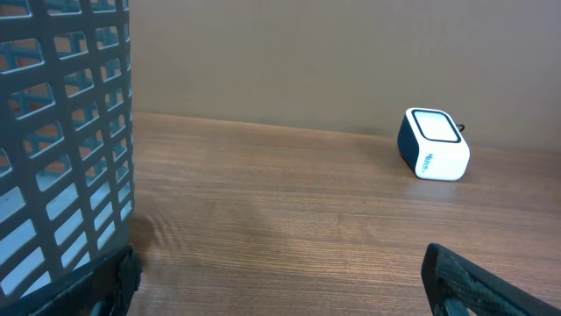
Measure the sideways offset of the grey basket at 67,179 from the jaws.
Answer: 0.138 m to the left
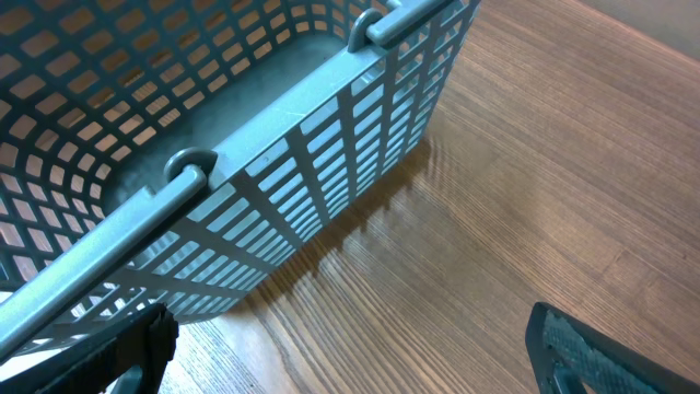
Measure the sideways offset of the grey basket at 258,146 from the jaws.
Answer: 0.037 m to the left
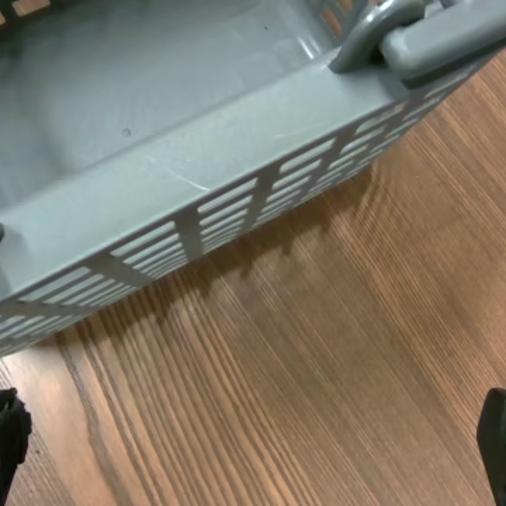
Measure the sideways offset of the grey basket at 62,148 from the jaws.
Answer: 0.146 m to the left
